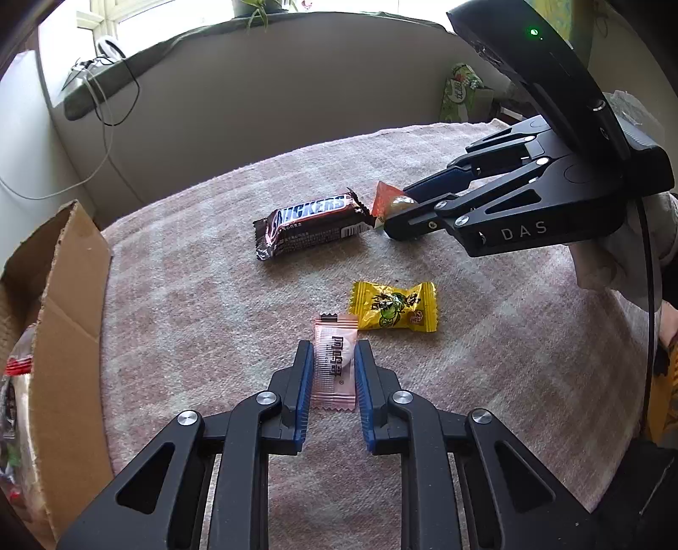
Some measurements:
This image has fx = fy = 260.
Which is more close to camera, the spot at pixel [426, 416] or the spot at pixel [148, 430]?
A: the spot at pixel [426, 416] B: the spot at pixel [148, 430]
A
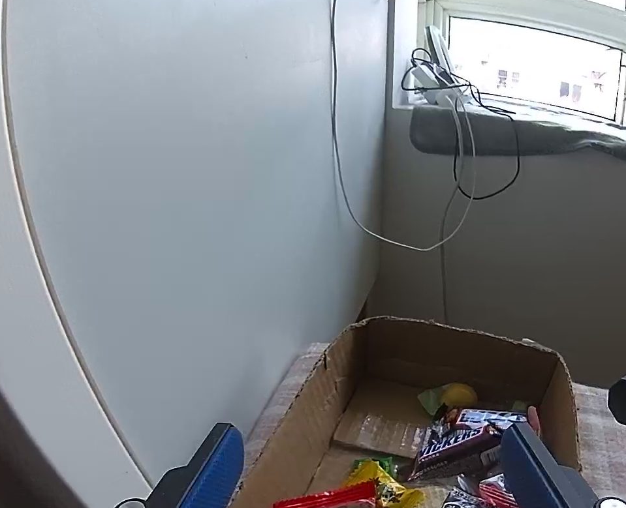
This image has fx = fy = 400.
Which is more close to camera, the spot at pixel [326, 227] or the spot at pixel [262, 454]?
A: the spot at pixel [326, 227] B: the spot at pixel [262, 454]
B
